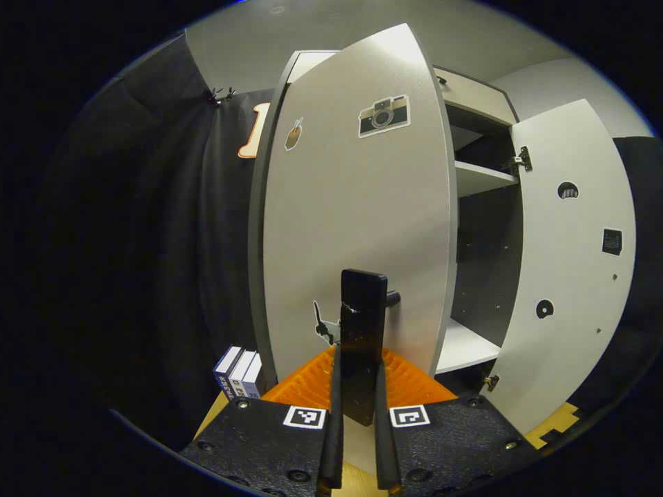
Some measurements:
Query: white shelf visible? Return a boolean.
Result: true
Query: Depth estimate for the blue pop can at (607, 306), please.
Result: This image doesn't seem to have a blue pop can in it.
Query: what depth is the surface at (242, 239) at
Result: About 28.2 inches.
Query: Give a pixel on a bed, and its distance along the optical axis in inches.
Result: The camera can't see the bed from here.
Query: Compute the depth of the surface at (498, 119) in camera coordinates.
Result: Maybe 11.2 inches.
